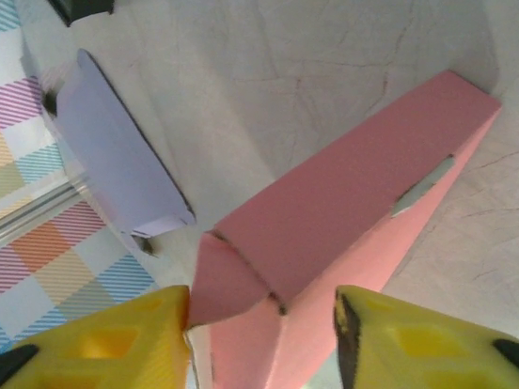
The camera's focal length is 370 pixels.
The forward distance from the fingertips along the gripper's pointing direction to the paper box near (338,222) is 14 millimeters.
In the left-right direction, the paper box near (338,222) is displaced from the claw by 21 millimeters to the right.
